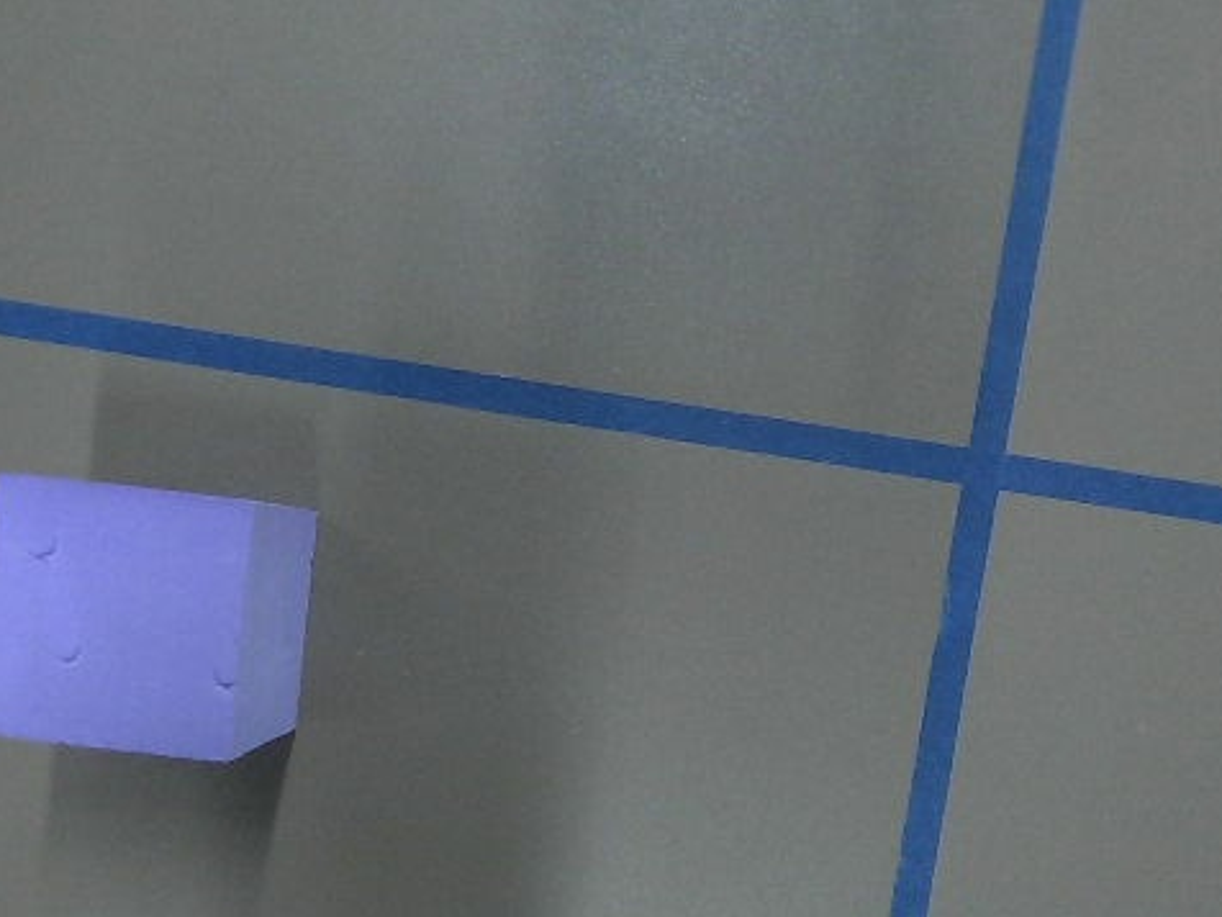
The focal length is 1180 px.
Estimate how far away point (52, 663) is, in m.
0.273
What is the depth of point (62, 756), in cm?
33.5
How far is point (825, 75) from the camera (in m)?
0.327
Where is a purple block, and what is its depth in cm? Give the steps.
Position in the image: (142, 620)
Edges: (128, 750), (157, 490)
Size in the image = √((157 − 128)² + (750 − 490)²) = 262 px
Actual size ≈ 6.0 cm
Distance = focal length × actual size ÷ size in the image = 1180 × 6.0 ÷ 262 = 27.0 cm
